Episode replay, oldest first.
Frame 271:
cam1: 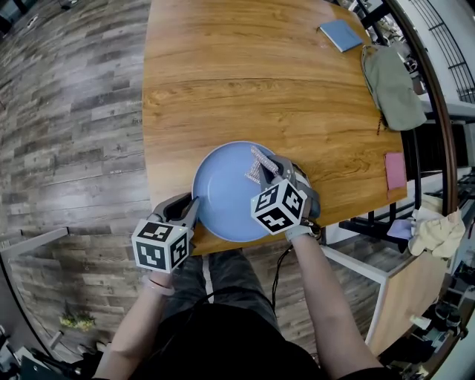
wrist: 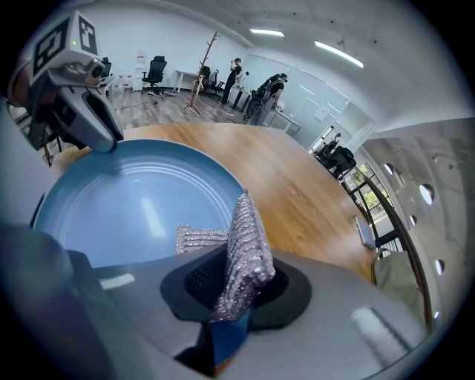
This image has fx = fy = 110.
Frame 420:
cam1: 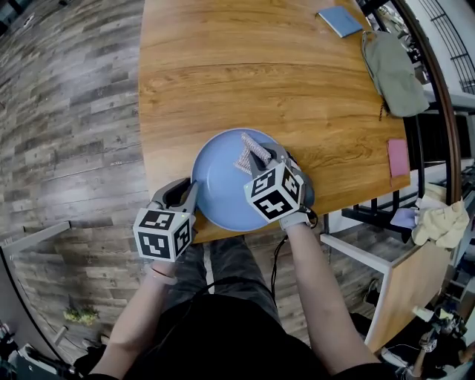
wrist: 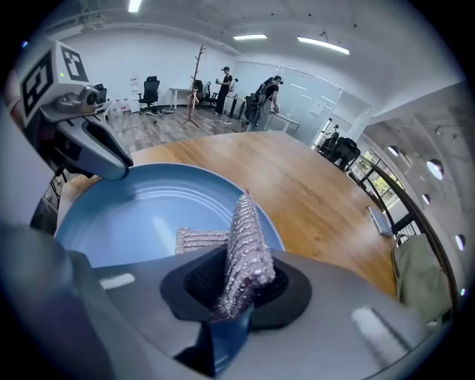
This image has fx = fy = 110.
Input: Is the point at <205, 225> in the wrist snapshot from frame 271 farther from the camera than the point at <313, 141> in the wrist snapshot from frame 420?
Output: No.
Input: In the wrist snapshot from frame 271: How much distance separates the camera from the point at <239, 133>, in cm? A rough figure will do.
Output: 34
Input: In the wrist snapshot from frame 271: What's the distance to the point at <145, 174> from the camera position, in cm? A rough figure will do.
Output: 13
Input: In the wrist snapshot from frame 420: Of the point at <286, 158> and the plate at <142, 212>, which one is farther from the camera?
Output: point at <286, 158>
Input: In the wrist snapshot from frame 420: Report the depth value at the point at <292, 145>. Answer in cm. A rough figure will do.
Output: 51
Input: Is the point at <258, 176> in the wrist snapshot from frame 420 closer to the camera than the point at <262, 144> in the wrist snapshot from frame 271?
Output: Yes.
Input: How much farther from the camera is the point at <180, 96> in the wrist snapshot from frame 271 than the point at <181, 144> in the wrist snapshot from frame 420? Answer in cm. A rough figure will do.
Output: 239
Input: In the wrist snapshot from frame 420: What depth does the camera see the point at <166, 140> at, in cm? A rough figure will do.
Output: 173
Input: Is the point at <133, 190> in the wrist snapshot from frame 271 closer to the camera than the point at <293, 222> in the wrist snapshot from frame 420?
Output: Yes.
